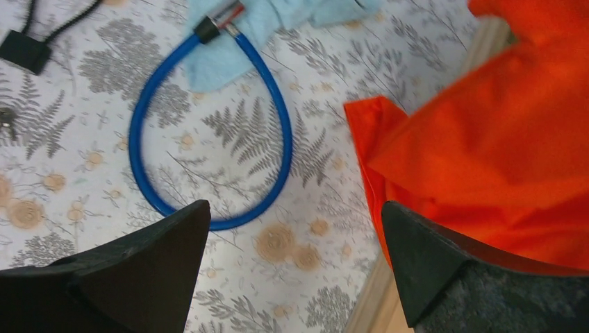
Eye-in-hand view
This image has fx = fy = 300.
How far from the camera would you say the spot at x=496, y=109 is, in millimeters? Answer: Somewhere near 202 millimeters.
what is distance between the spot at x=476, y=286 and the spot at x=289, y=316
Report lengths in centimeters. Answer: Roughly 31.3 centimeters.
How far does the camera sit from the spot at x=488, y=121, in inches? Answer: Looks like 8.5 inches.
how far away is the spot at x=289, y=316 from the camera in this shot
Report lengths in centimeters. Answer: Estimated at 34.6 centimeters.
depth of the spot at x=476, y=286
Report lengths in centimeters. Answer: The camera is 7.1 centimeters from the spot at x=476, y=286.
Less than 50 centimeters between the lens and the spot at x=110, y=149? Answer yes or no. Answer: Yes.
